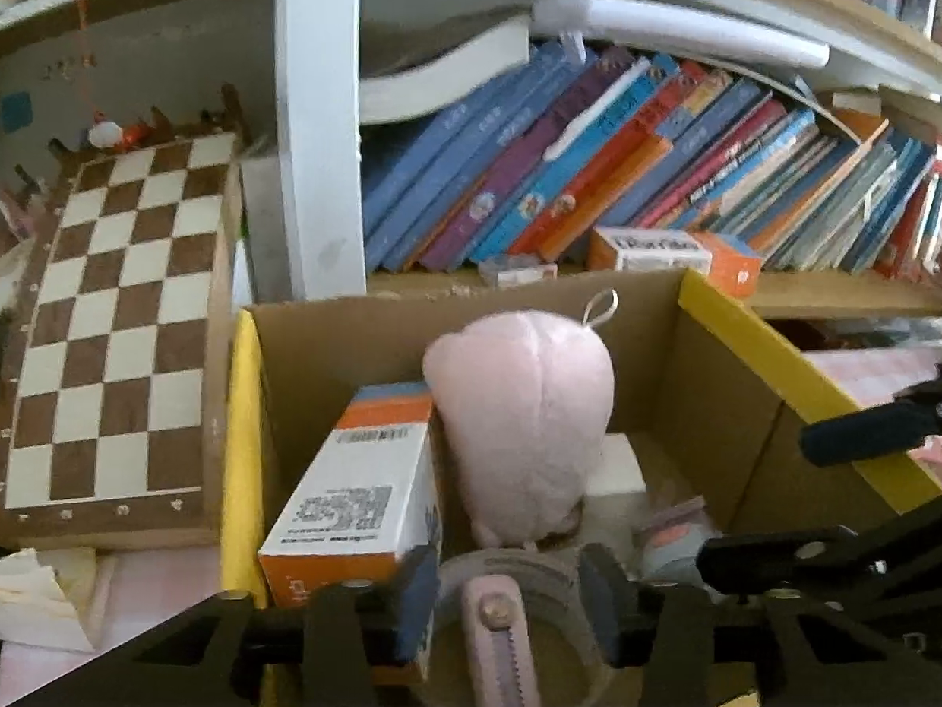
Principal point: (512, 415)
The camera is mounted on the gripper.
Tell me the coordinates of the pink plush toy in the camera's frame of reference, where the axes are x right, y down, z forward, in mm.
(5, -14, 219)
